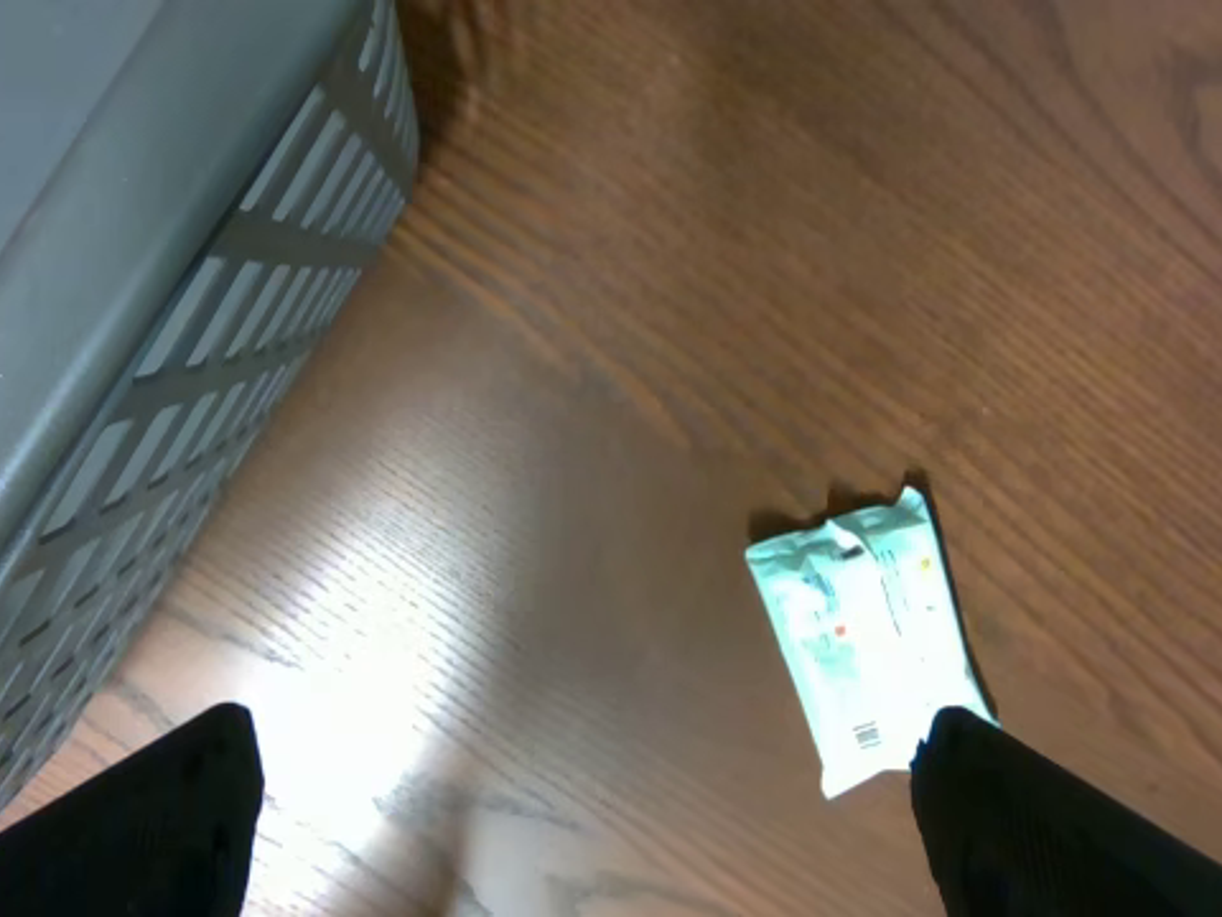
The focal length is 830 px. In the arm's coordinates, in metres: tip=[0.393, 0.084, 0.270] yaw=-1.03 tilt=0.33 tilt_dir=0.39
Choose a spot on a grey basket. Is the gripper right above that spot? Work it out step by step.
Grey basket: pixel (136, 332)
Going straight down, the gripper lands at: (548, 450)
Offset right in the picture ≈ -0.060 m
Offset up in the picture ≈ 0.048 m
Picture right, in the arm's axes = (cos(yaw), sin(yaw)) = (cos(-1.03), sin(-1.03)) = (0.515, -0.857)
Picture up, in the arm's axes = (-sin(yaw), cos(yaw)) = (0.857, 0.515)
Move = offset right × picture right + offset up × picture up = -0.060 × (0.515, -0.857) + 0.048 × (0.857, 0.515) = (0.010, 0.076) m
Target = tip + move = (0.393, 0.084) + (0.010, 0.076) = (0.403, 0.160) m
Length of the move = √(0.010² + 0.076²) = 0.077 m
Lined up (within 0.02 m)? 0.077 ≥ 0.02, so no
